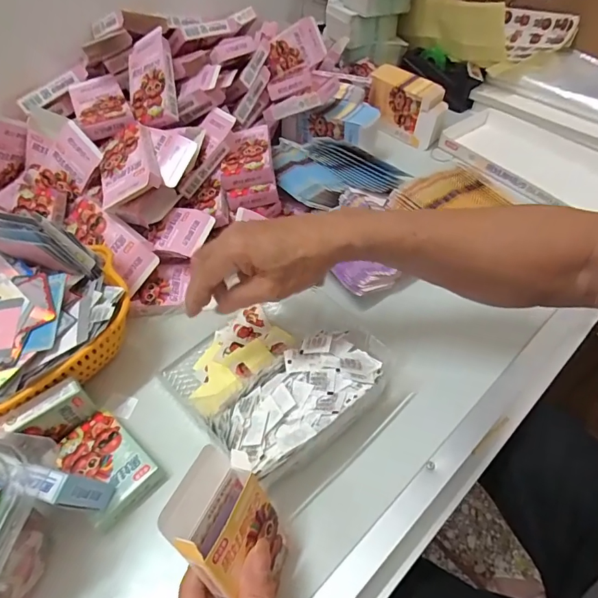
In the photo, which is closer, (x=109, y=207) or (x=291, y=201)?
(x=109, y=207)

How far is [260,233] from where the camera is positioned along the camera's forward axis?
1.140 feet

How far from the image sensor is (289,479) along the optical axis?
1.280 feet

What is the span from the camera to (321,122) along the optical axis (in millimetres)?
688

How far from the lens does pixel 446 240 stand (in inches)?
13.66

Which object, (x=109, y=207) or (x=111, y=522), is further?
(x=109, y=207)

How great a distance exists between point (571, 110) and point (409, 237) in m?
0.662

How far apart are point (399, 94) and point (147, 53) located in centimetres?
41.7

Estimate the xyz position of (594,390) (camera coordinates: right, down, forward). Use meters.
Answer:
(0.693, 0.214, 1.008)

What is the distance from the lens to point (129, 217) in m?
0.528

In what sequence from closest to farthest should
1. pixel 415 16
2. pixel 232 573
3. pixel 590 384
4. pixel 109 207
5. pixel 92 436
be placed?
pixel 232 573, pixel 92 436, pixel 109 207, pixel 415 16, pixel 590 384

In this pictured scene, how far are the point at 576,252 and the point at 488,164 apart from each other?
0.427m

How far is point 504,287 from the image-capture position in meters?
0.365

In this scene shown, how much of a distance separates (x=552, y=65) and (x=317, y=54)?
1.496 feet

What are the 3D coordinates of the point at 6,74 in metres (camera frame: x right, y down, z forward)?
(-0.396, -0.304, 0.583)

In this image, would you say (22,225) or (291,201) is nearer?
(22,225)

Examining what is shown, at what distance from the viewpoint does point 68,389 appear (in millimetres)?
390

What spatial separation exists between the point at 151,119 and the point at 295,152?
20.5 cm

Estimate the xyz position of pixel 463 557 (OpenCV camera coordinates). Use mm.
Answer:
(363, 570, 951)

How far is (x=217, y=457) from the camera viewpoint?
1.003ft

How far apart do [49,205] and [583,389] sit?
45.07 inches

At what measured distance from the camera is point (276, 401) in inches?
15.34

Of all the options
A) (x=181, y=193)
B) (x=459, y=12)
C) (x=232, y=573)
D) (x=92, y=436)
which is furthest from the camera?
(x=459, y=12)
